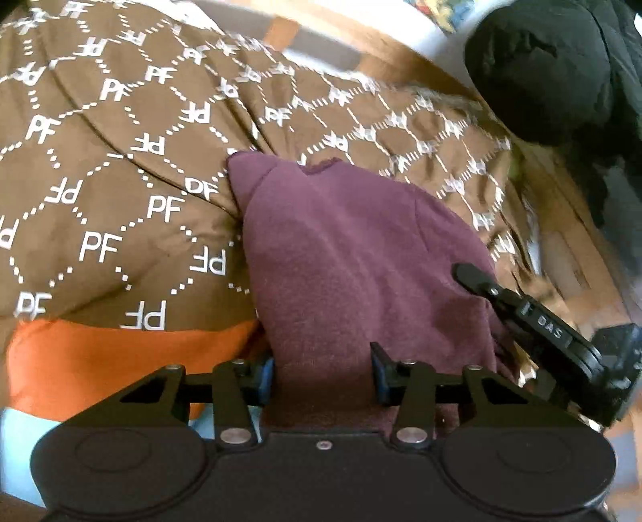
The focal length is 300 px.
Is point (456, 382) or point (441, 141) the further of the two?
point (441, 141)

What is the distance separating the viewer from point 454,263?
227mm

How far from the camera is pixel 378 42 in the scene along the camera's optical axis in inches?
16.62

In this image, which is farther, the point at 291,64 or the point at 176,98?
the point at 291,64

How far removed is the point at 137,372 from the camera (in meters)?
0.164

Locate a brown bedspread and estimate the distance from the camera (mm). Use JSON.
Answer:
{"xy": [120, 193], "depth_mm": 209}

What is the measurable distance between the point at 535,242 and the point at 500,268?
216mm

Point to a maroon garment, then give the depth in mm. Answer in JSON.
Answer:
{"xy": [361, 257], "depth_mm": 196}

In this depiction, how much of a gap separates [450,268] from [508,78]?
332 millimetres

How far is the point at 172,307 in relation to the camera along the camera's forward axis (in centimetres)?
20.3

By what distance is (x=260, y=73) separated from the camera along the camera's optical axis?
1.070 ft

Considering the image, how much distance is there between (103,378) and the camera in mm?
147

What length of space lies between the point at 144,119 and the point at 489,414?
0.336 metres

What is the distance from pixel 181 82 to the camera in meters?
0.259

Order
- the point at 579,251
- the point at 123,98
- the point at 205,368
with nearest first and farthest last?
the point at 205,368
the point at 123,98
the point at 579,251

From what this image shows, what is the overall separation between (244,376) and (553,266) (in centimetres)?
62.9

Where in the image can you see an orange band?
(120,353)

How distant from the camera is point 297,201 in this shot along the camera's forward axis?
8.43 inches

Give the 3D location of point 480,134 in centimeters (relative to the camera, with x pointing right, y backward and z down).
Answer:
(27.3, -42.8, -24.9)

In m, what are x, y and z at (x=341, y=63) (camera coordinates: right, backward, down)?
(0.033, -0.463, -0.406)
